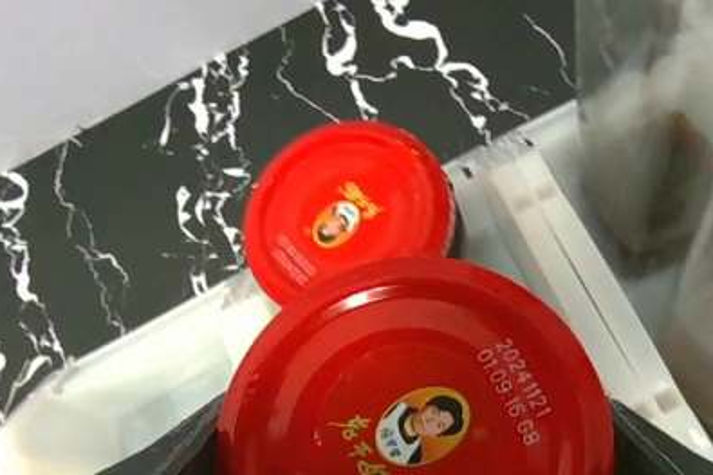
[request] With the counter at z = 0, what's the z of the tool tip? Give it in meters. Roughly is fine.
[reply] 0.18
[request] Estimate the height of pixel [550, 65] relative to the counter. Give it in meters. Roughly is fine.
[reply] 0.00
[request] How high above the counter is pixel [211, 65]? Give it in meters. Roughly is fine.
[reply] 0.00
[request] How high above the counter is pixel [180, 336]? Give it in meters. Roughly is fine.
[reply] 0.04
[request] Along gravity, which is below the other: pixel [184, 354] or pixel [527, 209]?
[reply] pixel [184, 354]
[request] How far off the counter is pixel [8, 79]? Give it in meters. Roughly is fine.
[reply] 0.06
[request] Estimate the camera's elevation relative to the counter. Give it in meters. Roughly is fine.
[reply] 0.32
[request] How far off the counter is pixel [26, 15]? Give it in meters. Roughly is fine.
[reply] 0.08
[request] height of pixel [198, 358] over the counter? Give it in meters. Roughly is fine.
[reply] 0.02
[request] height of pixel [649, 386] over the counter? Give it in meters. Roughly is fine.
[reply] 0.08
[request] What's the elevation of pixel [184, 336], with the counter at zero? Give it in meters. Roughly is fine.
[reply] 0.04
